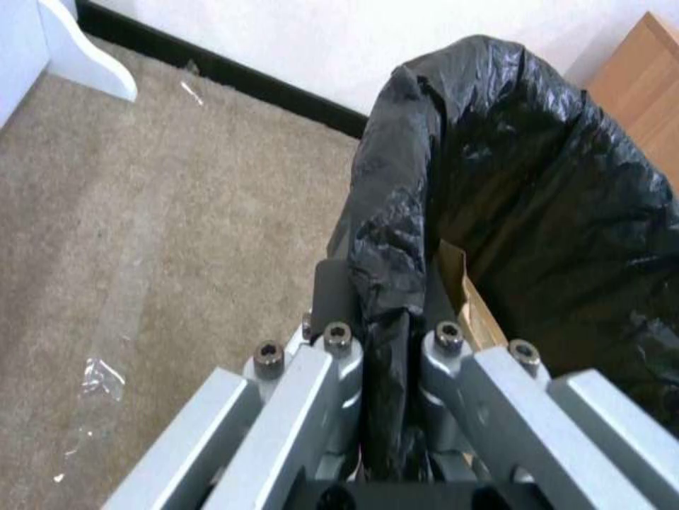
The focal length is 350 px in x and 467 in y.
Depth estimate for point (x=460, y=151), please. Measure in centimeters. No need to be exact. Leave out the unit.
17

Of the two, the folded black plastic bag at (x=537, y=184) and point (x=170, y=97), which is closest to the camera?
folded black plastic bag at (x=537, y=184)

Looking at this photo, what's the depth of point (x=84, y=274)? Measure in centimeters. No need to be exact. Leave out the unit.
49

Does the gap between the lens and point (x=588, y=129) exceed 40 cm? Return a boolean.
false

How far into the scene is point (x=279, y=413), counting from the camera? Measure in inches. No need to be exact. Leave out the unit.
3

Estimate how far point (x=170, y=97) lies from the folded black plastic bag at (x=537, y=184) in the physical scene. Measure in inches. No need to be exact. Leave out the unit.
27

